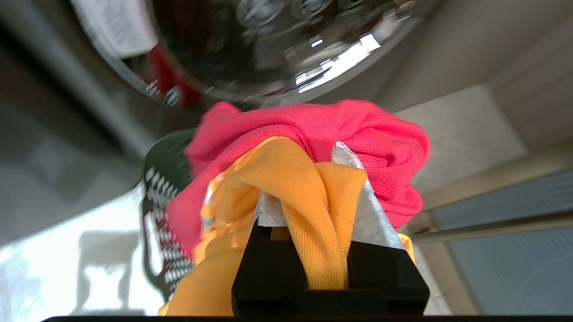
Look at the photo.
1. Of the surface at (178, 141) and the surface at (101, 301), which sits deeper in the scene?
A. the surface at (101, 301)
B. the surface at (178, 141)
A
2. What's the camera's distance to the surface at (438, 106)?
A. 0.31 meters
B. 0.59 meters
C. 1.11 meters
C
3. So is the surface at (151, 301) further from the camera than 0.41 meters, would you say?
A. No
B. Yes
B
